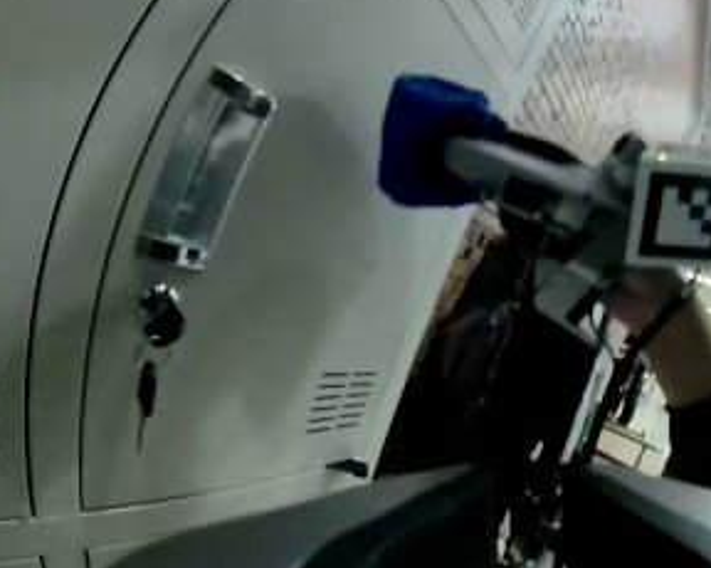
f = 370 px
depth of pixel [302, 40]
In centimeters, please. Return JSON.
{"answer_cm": 21.6}
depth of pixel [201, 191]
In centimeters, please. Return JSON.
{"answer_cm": 21.8}
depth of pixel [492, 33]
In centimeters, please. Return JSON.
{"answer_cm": 29.9}
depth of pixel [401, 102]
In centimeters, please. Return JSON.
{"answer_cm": 20.8}
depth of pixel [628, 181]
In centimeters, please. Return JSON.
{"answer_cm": 16.8}
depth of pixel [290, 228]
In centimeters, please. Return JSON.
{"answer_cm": 26.0}
